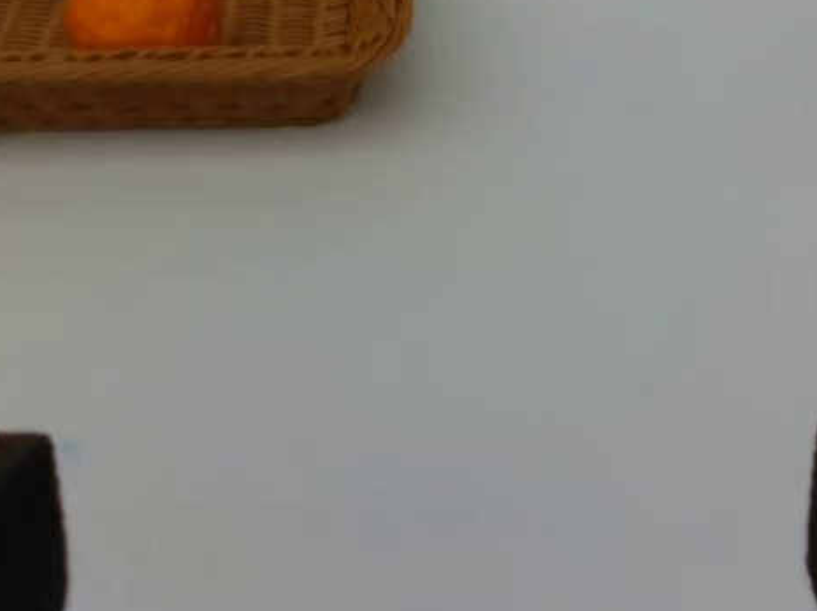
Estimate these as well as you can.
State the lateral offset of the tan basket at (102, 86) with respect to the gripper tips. With respect to the gripper tips, the lateral displacement of the tan basket is 141 mm left.
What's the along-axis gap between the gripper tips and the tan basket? For the fingertips to be even with the tan basket, the arm must advance 381 mm.
